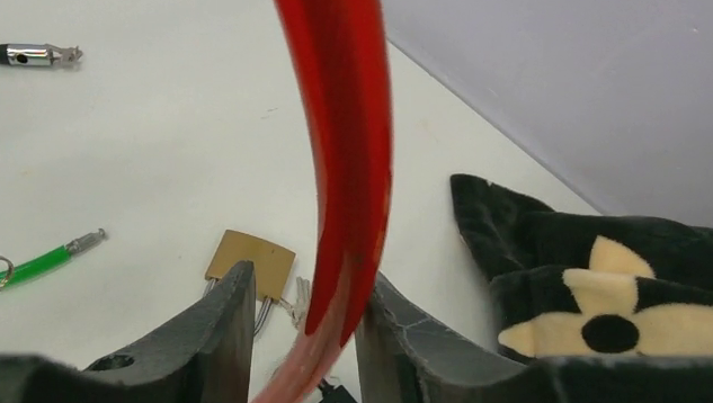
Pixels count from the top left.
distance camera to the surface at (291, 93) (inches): 23.0
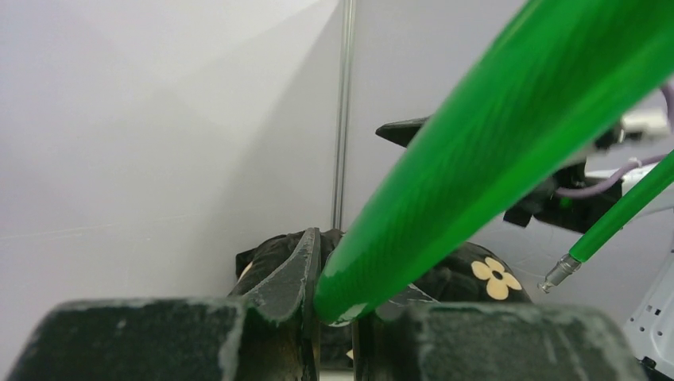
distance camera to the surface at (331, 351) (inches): 23.7
